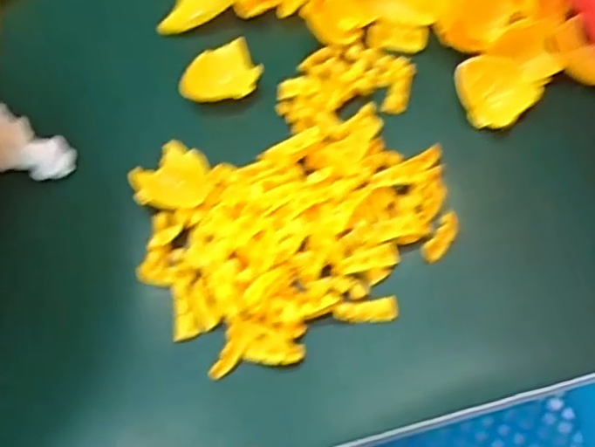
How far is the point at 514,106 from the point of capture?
0.366 m

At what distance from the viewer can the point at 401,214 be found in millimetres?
341

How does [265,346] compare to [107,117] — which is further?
[107,117]

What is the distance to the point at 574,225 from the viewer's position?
41.5 cm

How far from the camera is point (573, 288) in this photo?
0.425m

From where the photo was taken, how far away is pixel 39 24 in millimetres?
422

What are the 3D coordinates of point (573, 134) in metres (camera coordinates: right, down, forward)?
(0.173, -0.055, 0.397)

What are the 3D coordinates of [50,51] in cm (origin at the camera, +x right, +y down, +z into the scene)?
(-16.8, -11.7, 43.1)

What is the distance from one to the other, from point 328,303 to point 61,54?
265 millimetres

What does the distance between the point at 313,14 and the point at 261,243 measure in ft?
0.534

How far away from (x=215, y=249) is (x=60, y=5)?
0.749 ft

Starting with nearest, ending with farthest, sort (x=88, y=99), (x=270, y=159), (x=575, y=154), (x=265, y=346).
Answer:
1. (x=265, y=346)
2. (x=270, y=159)
3. (x=575, y=154)
4. (x=88, y=99)

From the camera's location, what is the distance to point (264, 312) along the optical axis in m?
0.320

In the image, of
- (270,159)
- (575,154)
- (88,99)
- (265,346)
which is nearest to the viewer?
(265,346)

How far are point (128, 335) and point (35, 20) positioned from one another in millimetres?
237

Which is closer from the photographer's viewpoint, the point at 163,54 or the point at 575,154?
the point at 575,154

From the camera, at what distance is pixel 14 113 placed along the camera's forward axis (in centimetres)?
40.6

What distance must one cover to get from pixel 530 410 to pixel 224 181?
0.817ft

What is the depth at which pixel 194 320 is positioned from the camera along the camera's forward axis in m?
0.328

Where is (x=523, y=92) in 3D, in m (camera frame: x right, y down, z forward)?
(0.130, -0.075, 0.366)

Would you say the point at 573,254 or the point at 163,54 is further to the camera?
the point at 163,54

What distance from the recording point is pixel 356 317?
31.9cm

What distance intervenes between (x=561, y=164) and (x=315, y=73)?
0.169 meters
